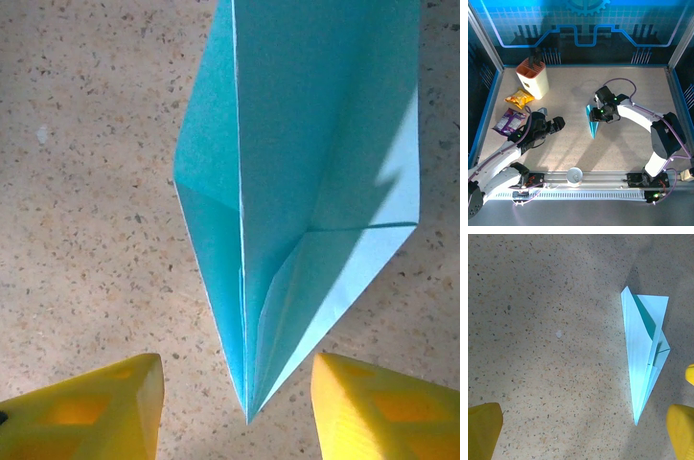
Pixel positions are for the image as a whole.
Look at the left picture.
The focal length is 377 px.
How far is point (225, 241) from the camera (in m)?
0.16
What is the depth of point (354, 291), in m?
0.14
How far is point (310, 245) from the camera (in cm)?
14.7
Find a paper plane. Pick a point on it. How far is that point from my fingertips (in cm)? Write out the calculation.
Where the fingertips would meet: pixel (237, 373), depth ≈ 9.3 cm
Paper plane: pixel (307, 192), depth ≈ 14.0 cm
Forward = object depth - fingertip depth = 14.0 - 9.3 = 4.7 cm
Right of the fingertips ≈ 2.7 cm
Down from the fingertips ≈ -5.0 cm
Total distance = √(forward² + right² + down²) = √(4.7² + 2.7² + (-5.0)²) = 7.4 cm
